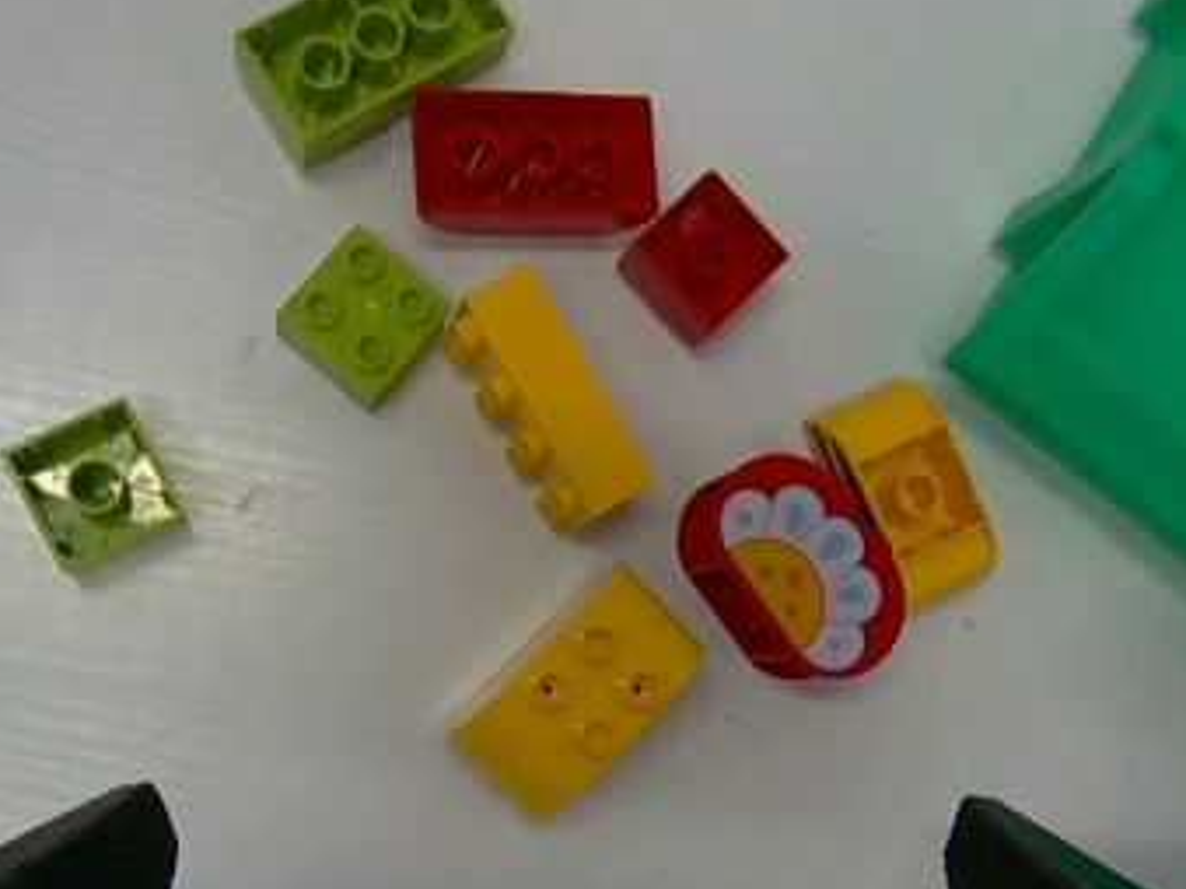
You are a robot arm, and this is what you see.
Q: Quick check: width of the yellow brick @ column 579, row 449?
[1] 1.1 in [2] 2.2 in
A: 1
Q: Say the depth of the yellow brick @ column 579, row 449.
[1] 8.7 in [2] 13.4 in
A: 2
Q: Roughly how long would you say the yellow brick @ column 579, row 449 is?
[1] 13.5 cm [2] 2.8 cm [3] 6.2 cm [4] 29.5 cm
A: 3
